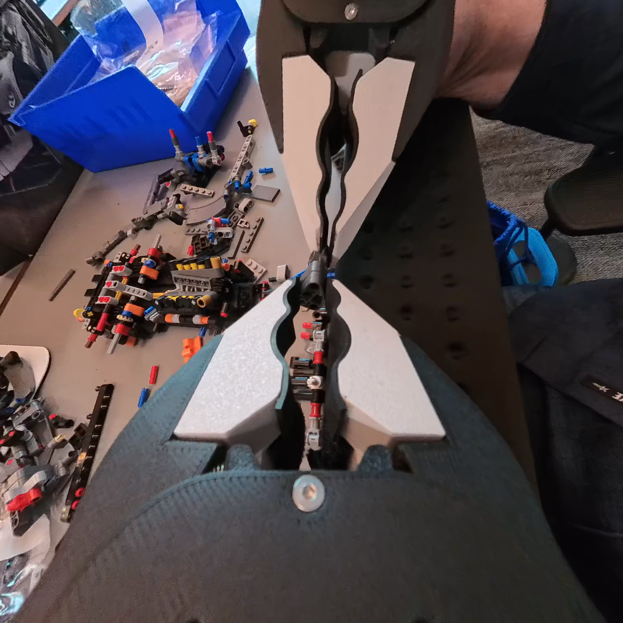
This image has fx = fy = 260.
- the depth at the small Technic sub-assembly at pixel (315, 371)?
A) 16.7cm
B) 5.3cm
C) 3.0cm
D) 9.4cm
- A
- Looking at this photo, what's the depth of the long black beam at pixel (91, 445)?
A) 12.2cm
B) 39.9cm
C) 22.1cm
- C
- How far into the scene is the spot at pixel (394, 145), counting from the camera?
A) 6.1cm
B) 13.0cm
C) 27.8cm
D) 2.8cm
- B
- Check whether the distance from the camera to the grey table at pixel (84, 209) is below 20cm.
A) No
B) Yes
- A
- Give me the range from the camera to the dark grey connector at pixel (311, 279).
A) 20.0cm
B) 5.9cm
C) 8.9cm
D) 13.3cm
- D
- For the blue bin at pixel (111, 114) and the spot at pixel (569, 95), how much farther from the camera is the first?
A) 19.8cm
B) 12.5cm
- B
